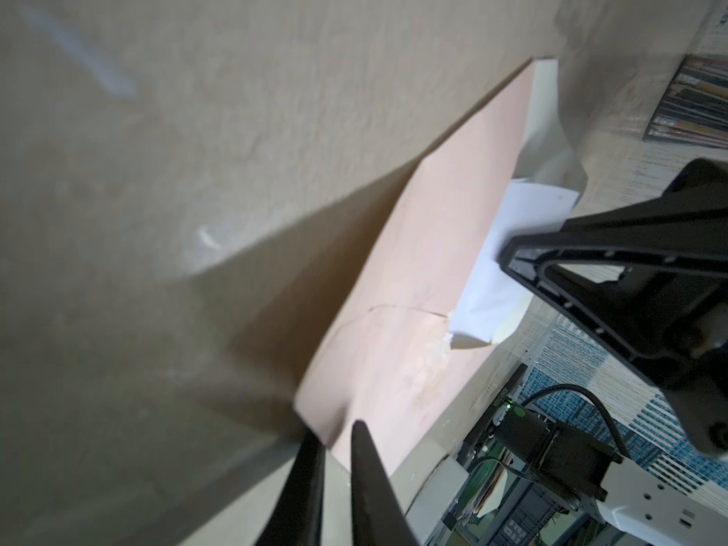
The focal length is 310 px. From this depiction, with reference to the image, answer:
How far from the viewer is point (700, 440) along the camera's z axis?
0.123m

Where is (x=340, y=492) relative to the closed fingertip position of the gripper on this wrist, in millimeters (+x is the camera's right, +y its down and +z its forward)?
(-2, 44, 45)

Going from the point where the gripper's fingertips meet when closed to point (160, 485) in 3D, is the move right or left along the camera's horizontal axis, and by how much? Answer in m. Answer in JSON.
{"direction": "left", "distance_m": 0.031}

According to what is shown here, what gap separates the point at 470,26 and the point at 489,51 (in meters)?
0.011

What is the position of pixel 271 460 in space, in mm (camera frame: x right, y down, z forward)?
(-26, 49, 85)

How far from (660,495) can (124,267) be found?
519 mm

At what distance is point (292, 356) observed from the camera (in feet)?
0.234

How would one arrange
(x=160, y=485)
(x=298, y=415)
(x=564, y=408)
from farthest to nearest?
(x=564, y=408) > (x=298, y=415) > (x=160, y=485)

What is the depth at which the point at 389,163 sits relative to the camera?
6.5 centimetres

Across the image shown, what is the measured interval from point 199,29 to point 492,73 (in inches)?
2.89

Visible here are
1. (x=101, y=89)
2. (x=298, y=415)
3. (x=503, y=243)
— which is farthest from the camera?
(x=503, y=243)

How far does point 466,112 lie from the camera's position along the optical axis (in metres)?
0.078

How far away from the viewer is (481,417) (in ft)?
1.485

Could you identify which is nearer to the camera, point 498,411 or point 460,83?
point 460,83

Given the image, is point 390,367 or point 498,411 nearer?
point 390,367

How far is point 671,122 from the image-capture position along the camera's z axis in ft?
1.169

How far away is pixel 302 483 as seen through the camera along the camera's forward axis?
6.9cm

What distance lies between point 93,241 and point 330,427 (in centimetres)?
7.5

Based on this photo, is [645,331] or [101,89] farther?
[645,331]

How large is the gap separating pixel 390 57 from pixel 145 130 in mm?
42

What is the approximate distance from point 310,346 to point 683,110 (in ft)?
1.553

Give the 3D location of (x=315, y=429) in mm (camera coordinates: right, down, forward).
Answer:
(-14, 40, 85)

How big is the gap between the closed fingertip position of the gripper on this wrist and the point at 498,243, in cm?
9.4

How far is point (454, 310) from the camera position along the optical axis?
134 mm

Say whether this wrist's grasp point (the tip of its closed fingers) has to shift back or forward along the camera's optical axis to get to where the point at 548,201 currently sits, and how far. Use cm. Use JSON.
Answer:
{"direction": "forward", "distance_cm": 2.8}

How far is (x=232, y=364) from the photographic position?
0.059 metres

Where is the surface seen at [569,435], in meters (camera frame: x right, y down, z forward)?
(0.265, 0.197, 0.431)
